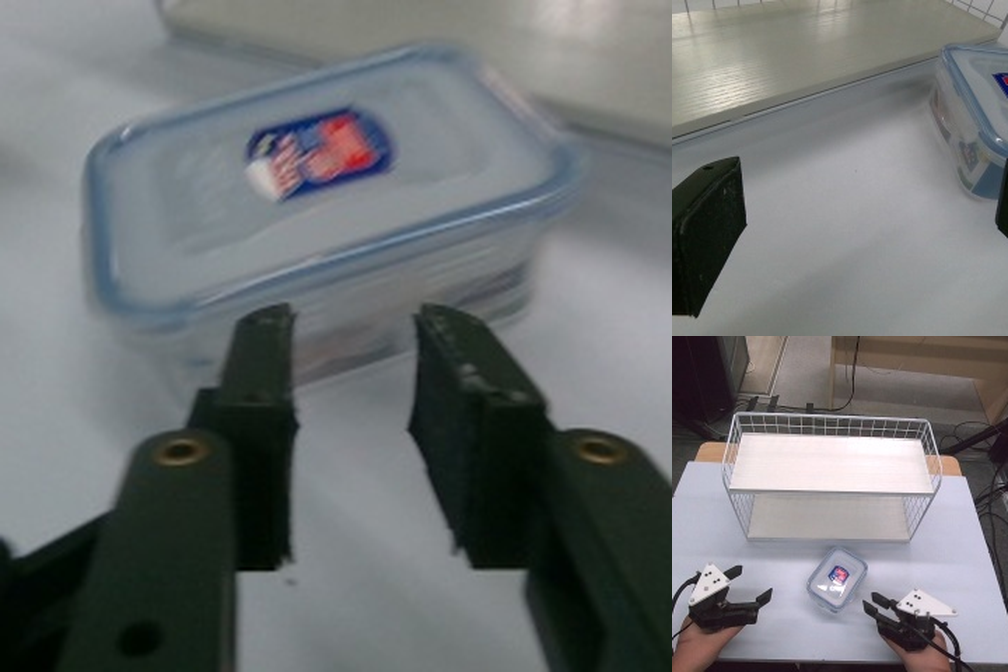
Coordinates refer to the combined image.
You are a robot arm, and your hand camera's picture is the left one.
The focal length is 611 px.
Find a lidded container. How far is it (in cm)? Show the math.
Location: (331, 196)
Opposite edges: (90, 289), (575, 149)
Span in the image = √((575 − 90)² + (289 − 149)²) = 505 px
Real span ≈ 12.1 cm
Distance from the camera = focal length × real span ÷ span in the image = 611 × 12.1 ÷ 505 = 14.6 cm
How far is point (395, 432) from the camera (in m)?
0.16
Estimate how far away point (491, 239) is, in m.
0.14
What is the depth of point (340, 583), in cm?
14.0
